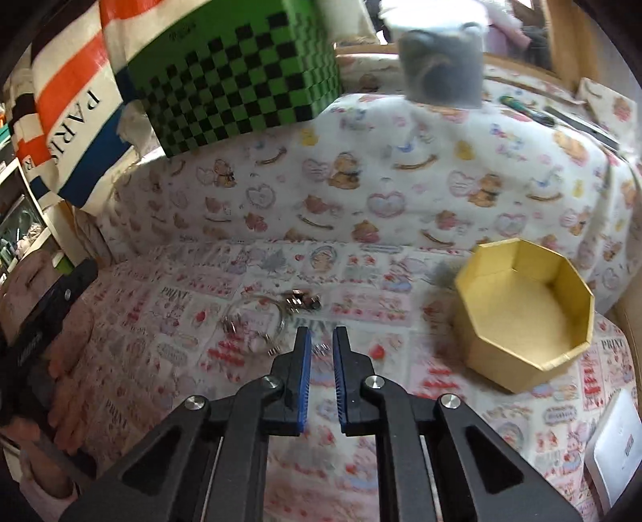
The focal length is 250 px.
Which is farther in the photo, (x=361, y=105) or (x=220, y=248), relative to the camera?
(x=220, y=248)

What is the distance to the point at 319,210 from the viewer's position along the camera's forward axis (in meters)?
0.249

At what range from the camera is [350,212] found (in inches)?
9.41

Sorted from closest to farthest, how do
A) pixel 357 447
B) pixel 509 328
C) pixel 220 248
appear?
1. pixel 357 447
2. pixel 509 328
3. pixel 220 248

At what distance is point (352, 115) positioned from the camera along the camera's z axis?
16.7 cm

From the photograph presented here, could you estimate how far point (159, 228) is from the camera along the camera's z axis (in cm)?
34.3

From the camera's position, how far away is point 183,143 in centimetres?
19.4

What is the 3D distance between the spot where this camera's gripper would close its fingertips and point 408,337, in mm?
85

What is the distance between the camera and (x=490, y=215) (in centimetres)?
19.3

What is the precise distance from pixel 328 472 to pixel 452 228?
234mm

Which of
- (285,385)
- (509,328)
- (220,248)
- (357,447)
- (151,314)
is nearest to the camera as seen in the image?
(285,385)

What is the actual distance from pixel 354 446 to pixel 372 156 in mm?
220

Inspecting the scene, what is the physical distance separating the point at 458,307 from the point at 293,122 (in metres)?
0.186

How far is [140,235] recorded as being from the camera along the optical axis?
36.4cm

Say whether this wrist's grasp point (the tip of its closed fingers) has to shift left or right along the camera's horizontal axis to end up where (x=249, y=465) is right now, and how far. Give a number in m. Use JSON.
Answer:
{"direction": "left", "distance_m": 0.018}

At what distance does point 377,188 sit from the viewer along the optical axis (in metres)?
0.212

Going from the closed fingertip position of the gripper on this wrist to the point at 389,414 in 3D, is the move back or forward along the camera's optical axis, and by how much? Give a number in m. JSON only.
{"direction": "back", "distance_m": 0.068}

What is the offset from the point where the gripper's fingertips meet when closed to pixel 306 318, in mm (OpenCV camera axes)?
(-14, 5, 82)

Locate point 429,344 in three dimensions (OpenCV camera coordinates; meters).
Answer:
(0.084, 0.057, 0.171)

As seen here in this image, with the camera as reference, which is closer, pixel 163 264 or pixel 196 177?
pixel 196 177

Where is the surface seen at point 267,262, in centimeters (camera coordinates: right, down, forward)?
(-6.0, -0.9, 27.0)

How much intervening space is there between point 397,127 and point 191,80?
177 millimetres

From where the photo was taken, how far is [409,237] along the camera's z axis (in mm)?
243

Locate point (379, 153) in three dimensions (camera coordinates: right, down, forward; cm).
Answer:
(4.9, -9.8, 18.6)

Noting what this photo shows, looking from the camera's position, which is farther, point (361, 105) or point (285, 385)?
point (361, 105)

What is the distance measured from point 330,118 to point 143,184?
289 millimetres

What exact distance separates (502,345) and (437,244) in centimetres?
12.8
